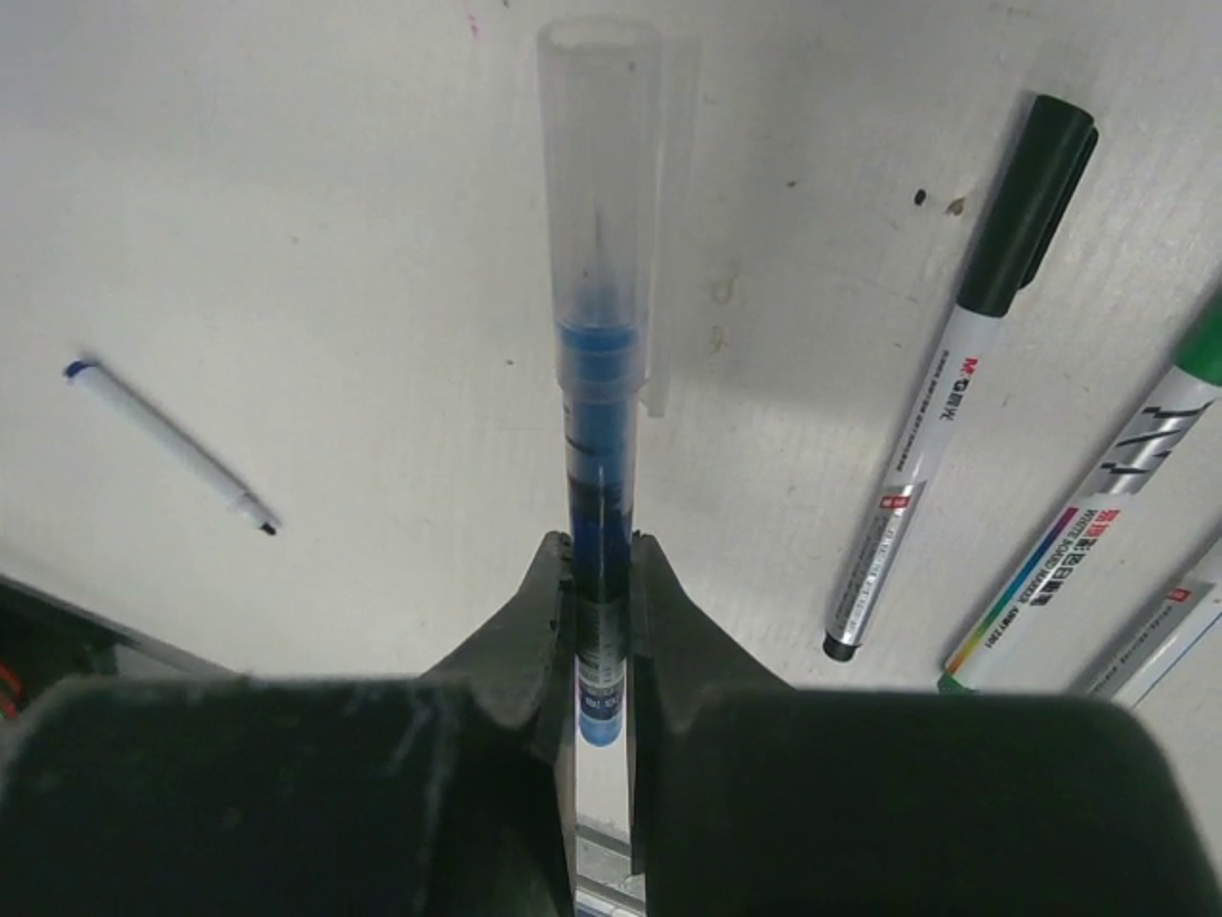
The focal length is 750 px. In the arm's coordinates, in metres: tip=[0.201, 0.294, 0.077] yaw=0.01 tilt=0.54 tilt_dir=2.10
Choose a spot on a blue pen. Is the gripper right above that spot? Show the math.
Blue pen: at (596, 325)
Going straight down, the gripper lands at: (672, 444)
Error right in the image ≈ 0.010 m, after correcting for the viewing angle (in raw pixels, the point is left of the landing spot)
Error up in the image ≈ 0.054 m
Image right, in the arm's axes = (cos(yaw), sin(yaw)) = (cos(0.01), sin(0.01)) = (1.000, 0.010)
Image up, in the arm's axes = (-sin(yaw), cos(yaw)) = (-0.010, 1.000)
Move = error right × image right + error up × image up = 0.010 × (1.000, 0.010) + 0.054 × (-0.010, 1.000) = (0.009, 0.054) m
New position = tip + move = (0.201, 0.294) + (0.009, 0.054) = (0.210, 0.348) m
Length of the move = √(0.009² + 0.054²) = 0.055 m
Lined up (within 0.02 m)? 0.055 ≥ 0.02, so no
